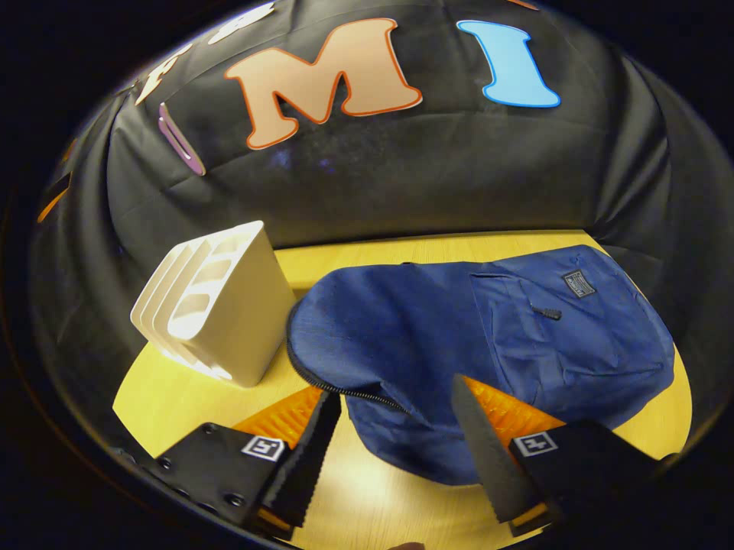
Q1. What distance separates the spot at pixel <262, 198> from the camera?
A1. ~53.2 cm

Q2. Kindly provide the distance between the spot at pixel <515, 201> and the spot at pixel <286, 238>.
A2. ~56.5 cm

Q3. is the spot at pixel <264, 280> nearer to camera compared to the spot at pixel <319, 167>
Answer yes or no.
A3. yes

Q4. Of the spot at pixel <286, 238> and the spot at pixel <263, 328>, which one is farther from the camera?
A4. the spot at pixel <286, 238>

